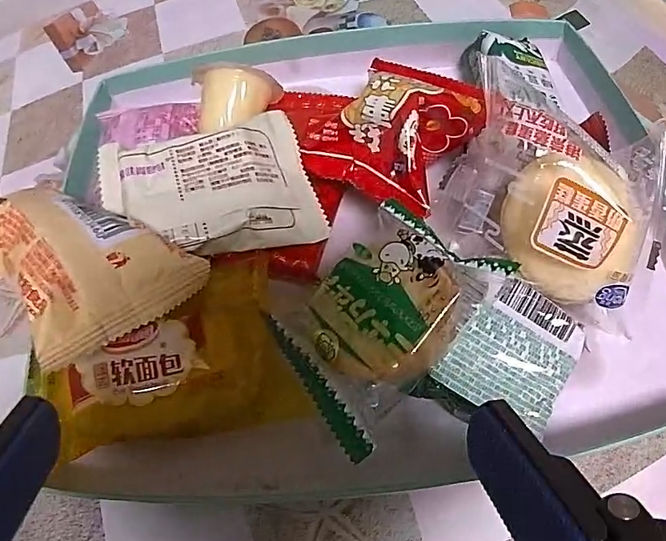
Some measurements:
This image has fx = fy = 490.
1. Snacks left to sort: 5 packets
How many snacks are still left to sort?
5 packets
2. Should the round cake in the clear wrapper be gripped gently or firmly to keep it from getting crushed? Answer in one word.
Gently
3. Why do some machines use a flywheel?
A flywheel stores rotational energy and helps keep the machine's speed steady.
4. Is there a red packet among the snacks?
Yes, there is.
5. Estimate the true distance between the yellow soft-bread bag seen at (163, 382) and the green cake packet seen at (379, 318). (Unit: mm) Leave out the unit.
74
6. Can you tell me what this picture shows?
An assortment of individually wrapped snacks sits in a shallow box with a pale green rim, with dark gripper fingers at the bottom of the view.
